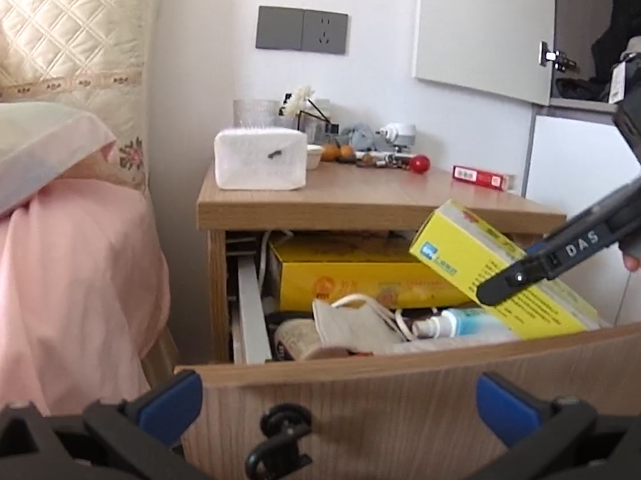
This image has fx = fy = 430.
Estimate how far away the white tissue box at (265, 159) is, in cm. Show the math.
Actual size ≈ 9.0 cm
Opposite edges: (214, 159), (306, 159)
Size in pixels = 306 - 214 = 92 px
Depth = focal length * actual size / size in pixels = 430 * 9.0 / 92 = 42.1 cm
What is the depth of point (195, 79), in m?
0.695
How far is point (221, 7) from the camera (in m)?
0.654
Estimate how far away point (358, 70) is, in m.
0.774
